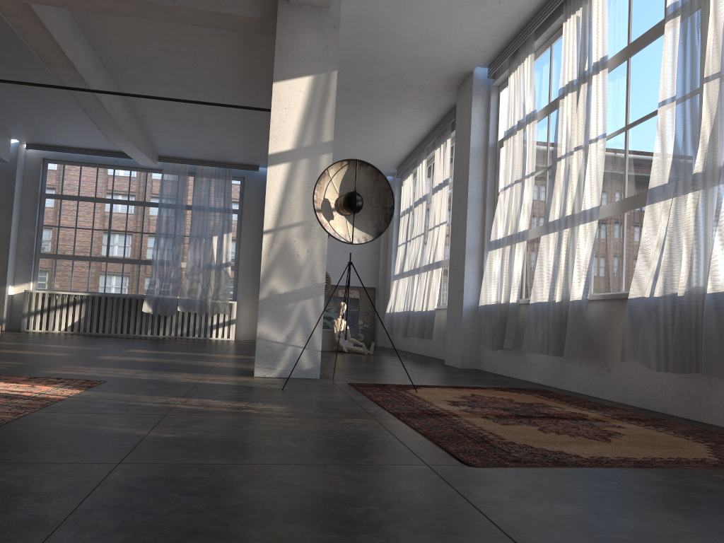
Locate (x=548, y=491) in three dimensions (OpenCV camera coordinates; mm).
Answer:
(531, 684, 2079)

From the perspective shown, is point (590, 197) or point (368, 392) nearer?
point (368, 392)

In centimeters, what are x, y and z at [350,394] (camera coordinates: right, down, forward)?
(-28, 80, 455)

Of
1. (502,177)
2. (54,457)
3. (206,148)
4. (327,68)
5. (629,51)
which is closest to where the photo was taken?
(54,457)

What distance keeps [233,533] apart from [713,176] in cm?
370

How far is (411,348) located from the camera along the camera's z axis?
12.2 meters

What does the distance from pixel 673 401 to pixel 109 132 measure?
31.6 feet

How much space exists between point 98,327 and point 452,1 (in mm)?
10373

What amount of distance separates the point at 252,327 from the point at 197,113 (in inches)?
208

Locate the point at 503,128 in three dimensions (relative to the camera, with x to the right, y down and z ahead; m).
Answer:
(1.49, -2.04, 8.15)

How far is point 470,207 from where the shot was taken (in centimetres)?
829

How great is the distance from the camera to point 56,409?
3.25 metres

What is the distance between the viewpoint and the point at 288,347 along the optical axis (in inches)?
223

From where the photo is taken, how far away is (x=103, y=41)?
26.4ft

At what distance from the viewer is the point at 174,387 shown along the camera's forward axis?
448 centimetres

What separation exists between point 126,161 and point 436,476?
44.7ft

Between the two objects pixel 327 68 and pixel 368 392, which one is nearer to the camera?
pixel 368 392

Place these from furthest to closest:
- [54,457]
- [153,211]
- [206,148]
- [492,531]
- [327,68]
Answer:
[153,211]
[206,148]
[327,68]
[54,457]
[492,531]

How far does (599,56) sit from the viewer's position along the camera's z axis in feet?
18.4

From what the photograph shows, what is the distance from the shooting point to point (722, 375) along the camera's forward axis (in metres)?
3.59

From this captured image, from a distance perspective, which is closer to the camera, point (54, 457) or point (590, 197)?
point (54, 457)

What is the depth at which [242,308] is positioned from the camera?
46.8 ft

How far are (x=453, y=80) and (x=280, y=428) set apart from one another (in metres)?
6.91
